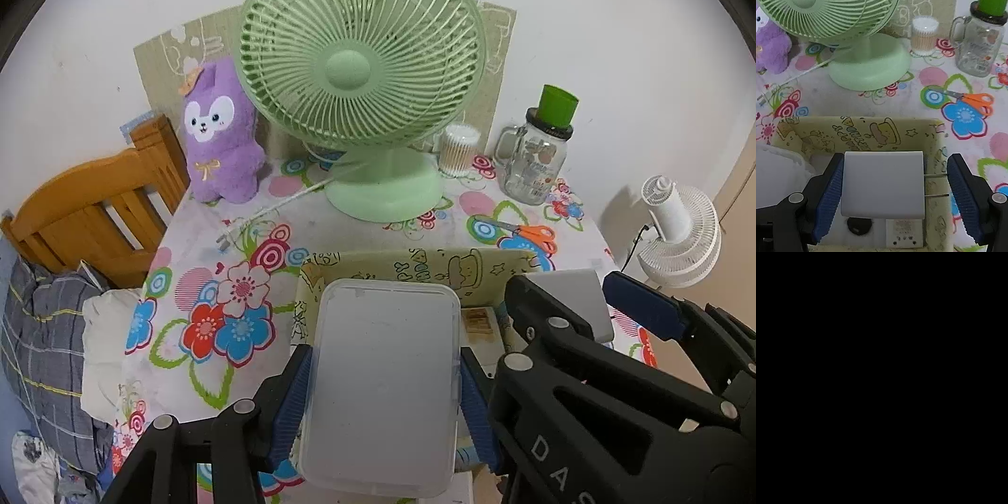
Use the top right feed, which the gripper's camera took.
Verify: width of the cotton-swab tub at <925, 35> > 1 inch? Yes.
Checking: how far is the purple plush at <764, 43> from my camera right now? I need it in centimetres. 36.7 centimetres.
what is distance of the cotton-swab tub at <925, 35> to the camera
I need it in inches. 15.7 inches.
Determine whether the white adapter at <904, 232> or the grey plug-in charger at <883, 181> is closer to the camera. The grey plug-in charger.
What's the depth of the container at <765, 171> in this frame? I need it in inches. 4.4 inches.
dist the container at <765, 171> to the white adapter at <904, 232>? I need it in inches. 6.9 inches.
